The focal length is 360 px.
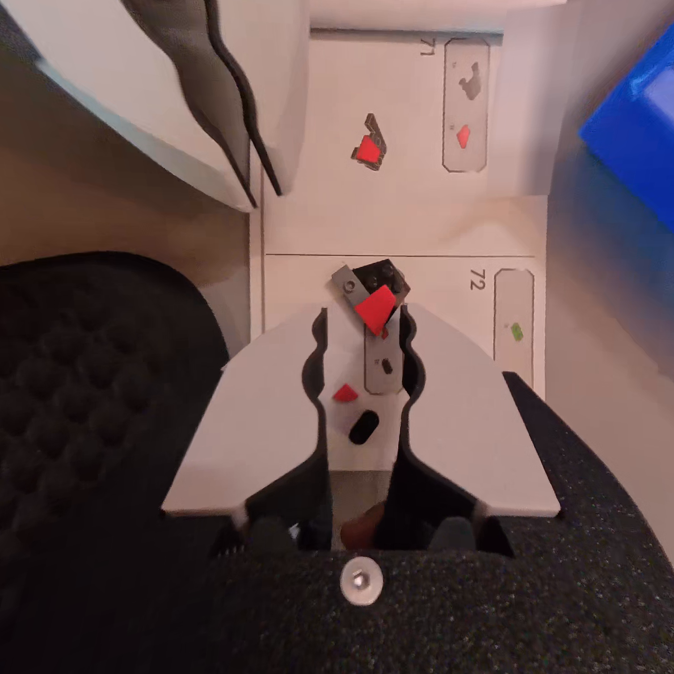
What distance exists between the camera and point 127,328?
14.4 cm

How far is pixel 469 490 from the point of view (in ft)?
0.209

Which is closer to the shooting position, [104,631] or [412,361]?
[104,631]

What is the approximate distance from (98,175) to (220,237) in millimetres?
56

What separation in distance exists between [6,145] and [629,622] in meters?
0.243

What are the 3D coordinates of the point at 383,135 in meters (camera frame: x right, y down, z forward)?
(0.021, -0.086, 0.151)

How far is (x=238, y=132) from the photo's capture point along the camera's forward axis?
15.6 centimetres

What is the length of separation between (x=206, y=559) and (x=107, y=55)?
106 mm

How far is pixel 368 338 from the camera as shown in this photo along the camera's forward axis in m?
0.154

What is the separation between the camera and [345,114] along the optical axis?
0.498 feet

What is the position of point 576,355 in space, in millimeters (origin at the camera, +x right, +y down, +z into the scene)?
(105, 8, 148)

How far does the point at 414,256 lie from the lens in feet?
0.498

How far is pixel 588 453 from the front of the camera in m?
0.068

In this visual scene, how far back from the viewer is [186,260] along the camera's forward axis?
0.523 ft

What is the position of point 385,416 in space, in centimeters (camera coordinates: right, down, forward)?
(2.2, 3.5, 15.5)

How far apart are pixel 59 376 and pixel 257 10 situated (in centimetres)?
13.9

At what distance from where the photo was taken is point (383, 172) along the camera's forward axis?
0.497 feet

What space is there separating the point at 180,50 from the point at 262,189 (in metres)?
0.067

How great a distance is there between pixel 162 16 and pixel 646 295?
0.779ft
